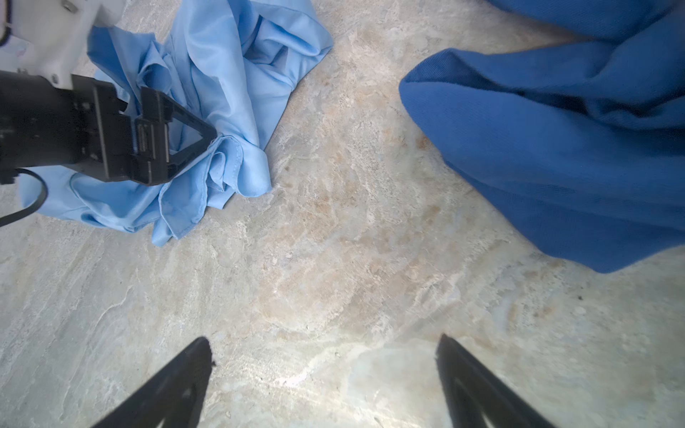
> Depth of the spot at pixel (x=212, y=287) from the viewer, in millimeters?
around 252 mm
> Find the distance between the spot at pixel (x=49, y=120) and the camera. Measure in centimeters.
around 15.5 cm
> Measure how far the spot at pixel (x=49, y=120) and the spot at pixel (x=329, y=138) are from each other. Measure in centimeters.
around 20.3 cm
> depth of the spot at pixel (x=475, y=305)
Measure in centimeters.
around 18.5 cm
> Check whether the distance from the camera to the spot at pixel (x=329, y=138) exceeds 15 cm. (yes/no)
yes
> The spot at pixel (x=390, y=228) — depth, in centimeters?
around 21.2 cm
